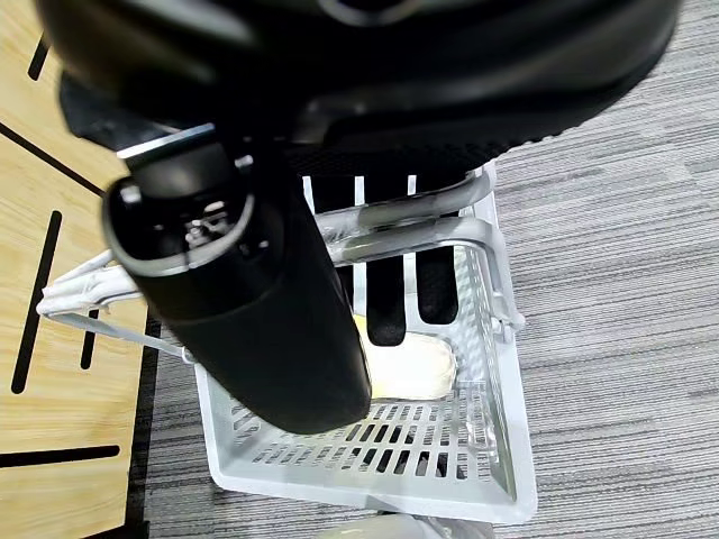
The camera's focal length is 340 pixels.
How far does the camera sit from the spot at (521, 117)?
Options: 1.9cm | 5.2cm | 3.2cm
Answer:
5.2cm
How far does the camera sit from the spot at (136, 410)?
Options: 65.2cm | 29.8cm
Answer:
65.2cm
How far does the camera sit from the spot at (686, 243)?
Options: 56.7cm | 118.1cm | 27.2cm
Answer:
56.7cm
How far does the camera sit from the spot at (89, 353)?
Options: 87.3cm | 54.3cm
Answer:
54.3cm
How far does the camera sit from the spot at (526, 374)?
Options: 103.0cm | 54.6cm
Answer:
54.6cm
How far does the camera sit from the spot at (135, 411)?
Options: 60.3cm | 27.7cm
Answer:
60.3cm
